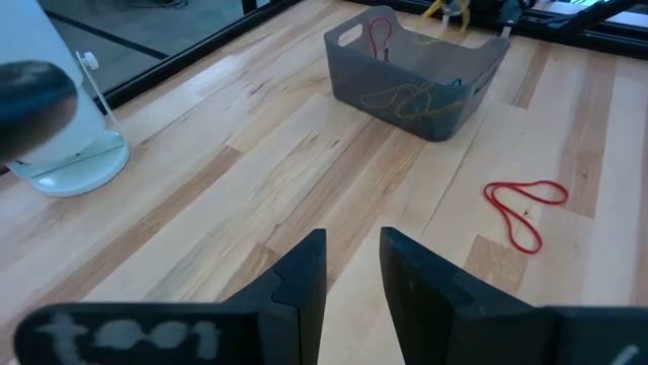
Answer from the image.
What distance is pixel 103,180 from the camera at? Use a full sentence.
The camera is separated from pixel 103,180 by 14.4in.
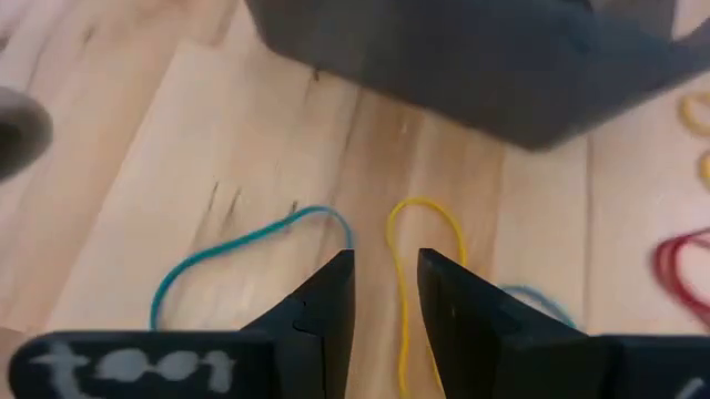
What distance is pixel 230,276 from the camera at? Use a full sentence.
The camera is separated from pixel 230,276 by 6.0in.
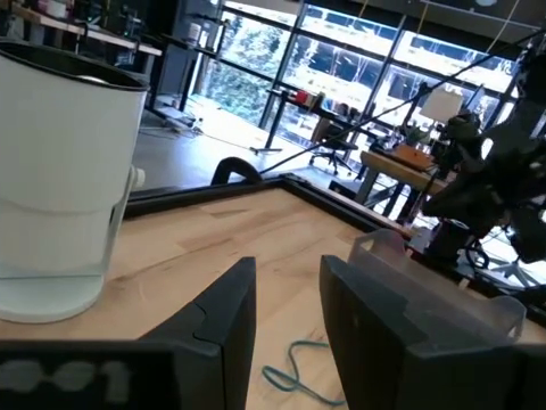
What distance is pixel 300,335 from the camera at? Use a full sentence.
The camera is separated from pixel 300,335 by 15.2in.
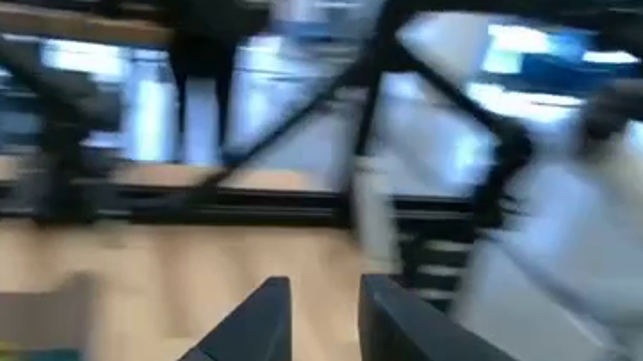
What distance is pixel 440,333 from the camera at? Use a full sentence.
The camera is separated from pixel 440,333 by 3.1in.
